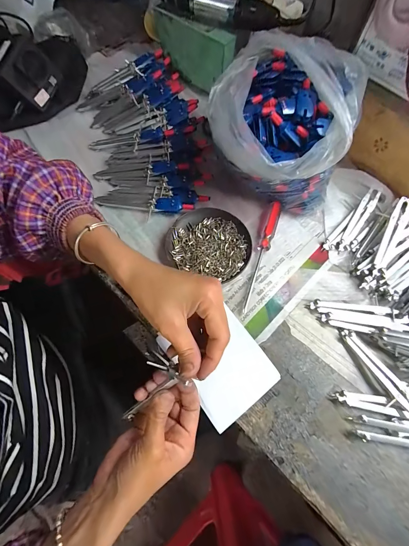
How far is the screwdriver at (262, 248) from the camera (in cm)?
38.0
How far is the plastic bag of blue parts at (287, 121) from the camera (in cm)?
37.7
